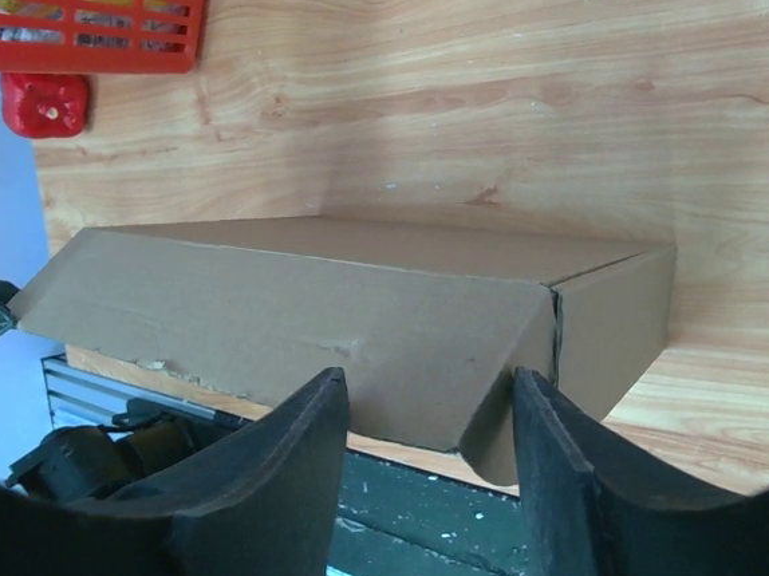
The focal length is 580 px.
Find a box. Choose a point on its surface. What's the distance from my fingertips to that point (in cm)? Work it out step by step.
Where the fingertips would meet: pixel (405, 382), depth: about 14.9 cm
Box: pixel (239, 303), depth: about 20.9 cm
Ahead = object depth - fingertip depth = 20.9 - 14.9 = 6.0 cm
Right of the fingertips: about -6.3 cm
Down from the fingertips: about -2.1 cm
Total distance = sqrt(ahead^2 + right^2 + down^2) = sqrt(6.0^2 + (-6.3)^2 + (-2.1)^2) = 8.9 cm
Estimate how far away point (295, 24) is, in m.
0.421
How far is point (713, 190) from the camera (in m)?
0.295
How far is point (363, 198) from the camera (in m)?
0.419
